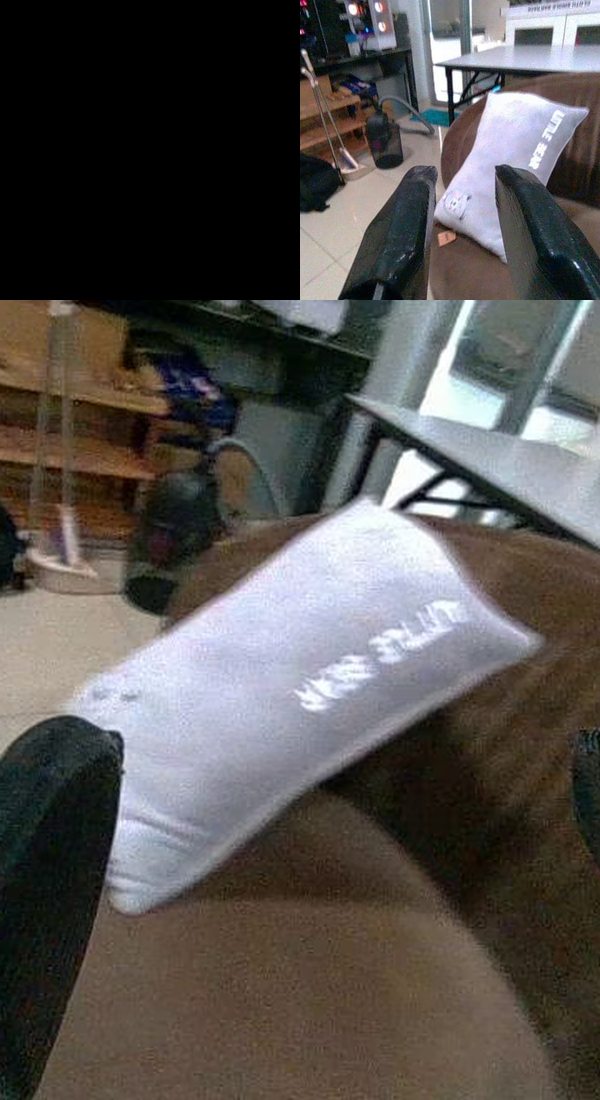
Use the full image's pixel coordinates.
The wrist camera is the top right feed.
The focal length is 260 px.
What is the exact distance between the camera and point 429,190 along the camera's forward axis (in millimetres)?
78

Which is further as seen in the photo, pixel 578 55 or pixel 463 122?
pixel 578 55

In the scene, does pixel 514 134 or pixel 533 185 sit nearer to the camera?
pixel 533 185

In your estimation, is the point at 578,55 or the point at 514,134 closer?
the point at 514,134

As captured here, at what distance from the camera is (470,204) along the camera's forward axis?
60.2 cm

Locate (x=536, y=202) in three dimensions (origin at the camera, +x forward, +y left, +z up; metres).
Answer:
(0.070, -0.024, -0.014)

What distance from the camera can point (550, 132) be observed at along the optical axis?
59.7 centimetres

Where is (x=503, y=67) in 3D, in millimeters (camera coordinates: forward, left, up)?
(1007, -212, 327)

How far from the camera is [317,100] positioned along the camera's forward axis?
4.430 ft

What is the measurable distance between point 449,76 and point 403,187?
3.940 feet

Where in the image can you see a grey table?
[543,55]

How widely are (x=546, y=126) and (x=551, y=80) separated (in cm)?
27.9

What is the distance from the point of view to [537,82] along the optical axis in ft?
2.695

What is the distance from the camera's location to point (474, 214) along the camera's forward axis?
0.590 m

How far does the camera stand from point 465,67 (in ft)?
3.675

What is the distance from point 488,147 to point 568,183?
312 mm

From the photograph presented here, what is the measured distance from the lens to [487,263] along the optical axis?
0.576 metres

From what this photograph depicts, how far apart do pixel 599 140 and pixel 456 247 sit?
488 mm
